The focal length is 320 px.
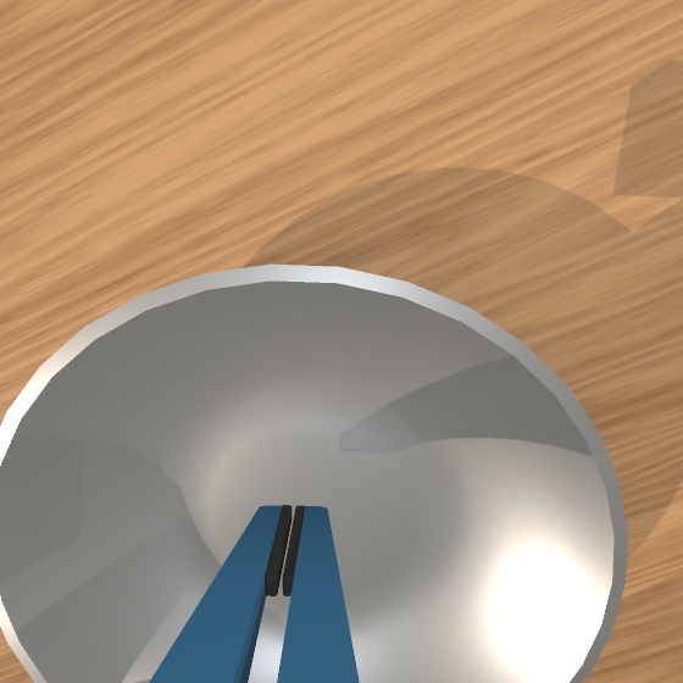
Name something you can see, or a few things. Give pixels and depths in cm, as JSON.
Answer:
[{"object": "bowl", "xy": [307, 416], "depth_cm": 9.2}]

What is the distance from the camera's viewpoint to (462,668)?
9.5cm

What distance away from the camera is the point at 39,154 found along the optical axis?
0.082 m

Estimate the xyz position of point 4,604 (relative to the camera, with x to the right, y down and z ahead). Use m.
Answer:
(-0.080, 0.062, 0.077)

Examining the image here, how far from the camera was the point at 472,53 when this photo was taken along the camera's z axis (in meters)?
0.076

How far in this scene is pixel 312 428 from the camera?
0.303 ft

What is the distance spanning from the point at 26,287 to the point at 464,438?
0.414 feet

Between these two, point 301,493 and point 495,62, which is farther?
point 301,493

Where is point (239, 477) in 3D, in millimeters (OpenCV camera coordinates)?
(-30, 40, 96)

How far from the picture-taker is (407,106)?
7.9cm

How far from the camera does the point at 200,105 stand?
79 mm

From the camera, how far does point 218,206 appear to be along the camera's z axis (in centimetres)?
8.4

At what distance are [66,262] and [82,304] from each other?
0.011 metres

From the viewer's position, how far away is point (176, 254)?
0.284 feet

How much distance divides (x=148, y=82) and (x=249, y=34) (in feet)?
0.088

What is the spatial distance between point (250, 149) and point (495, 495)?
112mm
